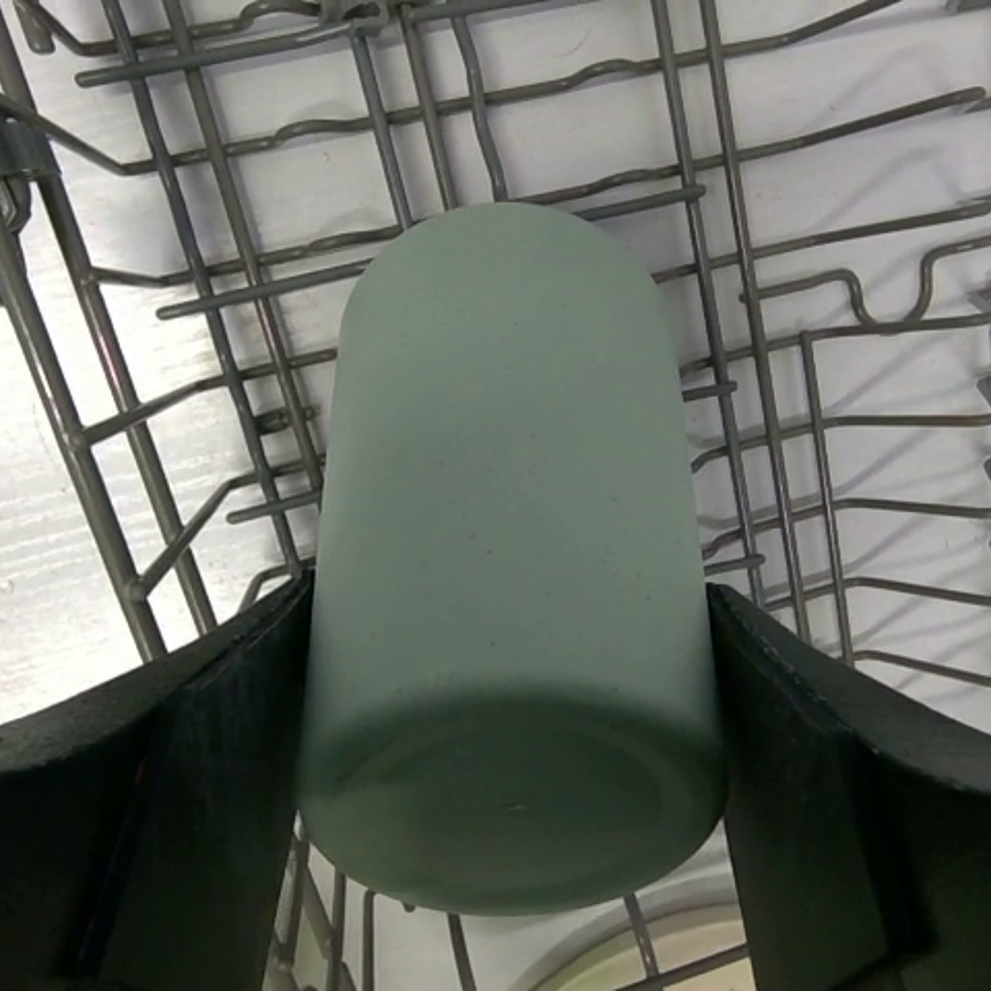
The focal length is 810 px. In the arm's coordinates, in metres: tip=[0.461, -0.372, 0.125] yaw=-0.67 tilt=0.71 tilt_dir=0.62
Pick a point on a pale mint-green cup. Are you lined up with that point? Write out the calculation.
Pale mint-green cup: at (510, 748)
Going straight down, the gripper lands at: (513, 597)
Gap right in the image ~ -0.009 m
Gap up in the image ~ -0.005 m
Image right, in the arm's axes = (cos(yaw), sin(yaw)) = (cos(-0.67), sin(-0.67)) = (0.784, -0.621)
Image up, in the arm's axes = (-sin(yaw), cos(yaw)) = (0.621, 0.784)
Move = gap right * image right + gap up * image up = -0.009 * (0.784, -0.621) + (-0.005) * (0.621, 0.784) = (-0.010, 0.002) m
Goal = tip + move = (0.461, -0.372) + (-0.010, 0.002) = (0.451, -0.370) m
Length of the move = sqrt((-0.010)**2 + 0.002**2) = 0.010 m
Lined up (within 0.02 m)? 0.010 < 0.02, so yes
